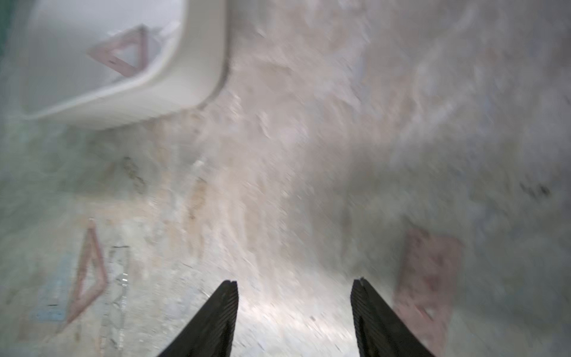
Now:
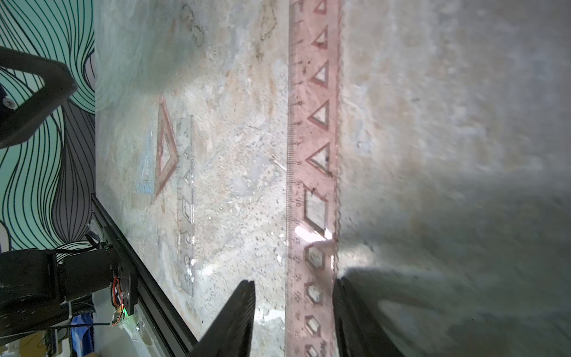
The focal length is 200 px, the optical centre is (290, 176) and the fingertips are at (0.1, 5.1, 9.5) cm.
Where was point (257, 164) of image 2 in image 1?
[189, 293]
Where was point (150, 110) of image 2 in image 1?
[71, 231]
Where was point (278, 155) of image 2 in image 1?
[205, 287]
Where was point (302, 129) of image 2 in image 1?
[222, 272]
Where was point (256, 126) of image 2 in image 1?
[189, 264]
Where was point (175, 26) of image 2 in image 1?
[114, 168]
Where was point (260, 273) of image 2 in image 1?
out of view
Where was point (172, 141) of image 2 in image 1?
[101, 266]
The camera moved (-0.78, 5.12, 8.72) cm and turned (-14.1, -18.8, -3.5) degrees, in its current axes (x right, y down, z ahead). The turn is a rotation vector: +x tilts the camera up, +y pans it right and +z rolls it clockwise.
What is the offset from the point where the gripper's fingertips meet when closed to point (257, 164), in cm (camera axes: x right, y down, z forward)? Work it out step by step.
Match in image 1: (189, 293)
Lens distortion: small, but non-square pixels can throw off triangulation
Depth ≈ 12.7 cm
Right of the camera = (x − centre x) × depth / focal length = (257 − 290) × 12.7 / 200 = -2.1 cm
Down from the camera = (y − centre y) × depth / focal length = (164 − 176) × 12.7 / 200 = -0.8 cm
From the fingertips = (right, down, depth) − fingertips = (-2.1, -0.8, 12.7) − (0.1, 5.1, 9.5) = (-2.2, -5.9, 3.2) cm
If I closed now, would that point be between the fingertips? no
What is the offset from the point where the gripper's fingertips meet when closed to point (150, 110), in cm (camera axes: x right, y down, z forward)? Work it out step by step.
Match in image 1: (71, 231)
Lens distortion: small, but non-square pixels can throw off triangulation
Depth ≈ 24.2 cm
Right of the camera ≈ -17.0 cm
Down from the camera ≈ -7.4 cm
From the fingertips = (right, down, depth) − fingertips = (-17.0, -7.4, 24.2) − (0.1, 5.1, 9.5) = (-17.1, -12.5, 14.7) cm
If I closed now, would that point be between the fingertips? no
